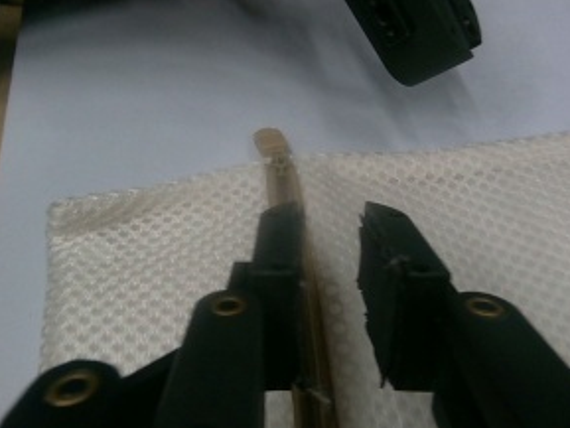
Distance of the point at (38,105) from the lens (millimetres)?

Roughly 172mm from the viewpoint.

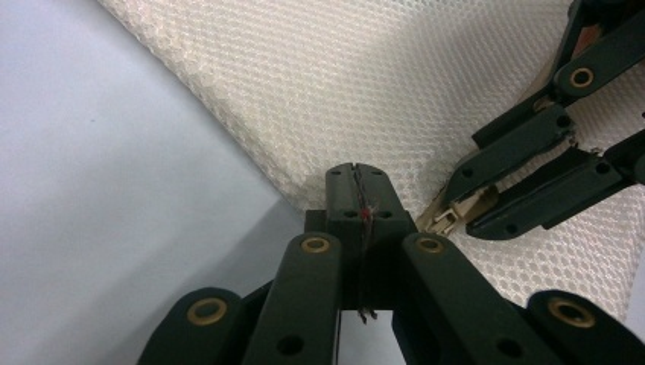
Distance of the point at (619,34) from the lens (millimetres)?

Roughly 82mm from the viewpoint.

